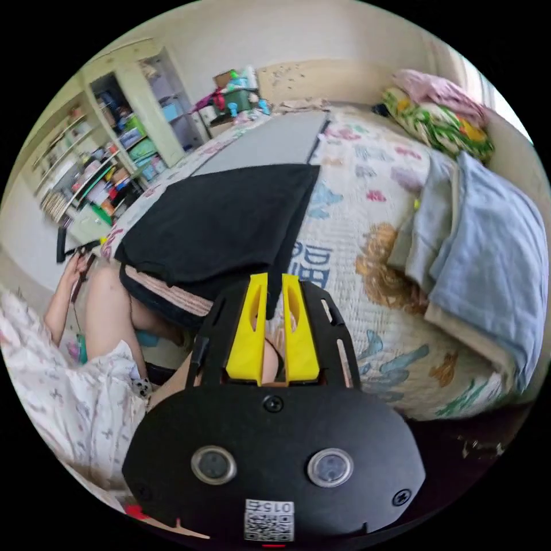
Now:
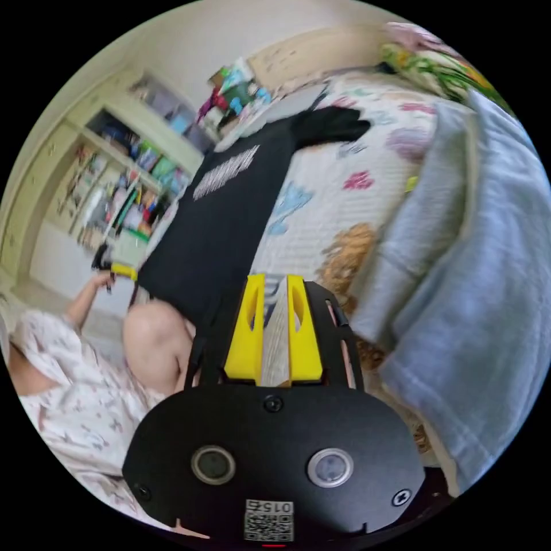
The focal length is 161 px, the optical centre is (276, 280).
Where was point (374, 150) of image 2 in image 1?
[382, 177]
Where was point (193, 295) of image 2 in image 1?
[215, 263]
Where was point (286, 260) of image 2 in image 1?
[332, 238]
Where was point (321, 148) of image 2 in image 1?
[340, 165]
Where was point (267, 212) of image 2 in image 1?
[306, 200]
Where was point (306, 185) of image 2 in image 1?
[333, 189]
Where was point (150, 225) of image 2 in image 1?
[114, 205]
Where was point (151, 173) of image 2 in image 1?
[129, 153]
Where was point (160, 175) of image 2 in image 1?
[138, 157]
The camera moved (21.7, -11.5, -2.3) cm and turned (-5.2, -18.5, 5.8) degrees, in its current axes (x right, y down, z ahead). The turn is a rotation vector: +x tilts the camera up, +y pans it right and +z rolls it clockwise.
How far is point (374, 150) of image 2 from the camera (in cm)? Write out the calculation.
Match in image 1: (382, 177)
Lens distortion: too large to triangulate
Estimated depth: about 28.7 cm
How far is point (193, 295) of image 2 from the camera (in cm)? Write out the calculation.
Match in image 1: (215, 263)
Lens distortion: too large to triangulate
Estimated depth: about 43.9 cm
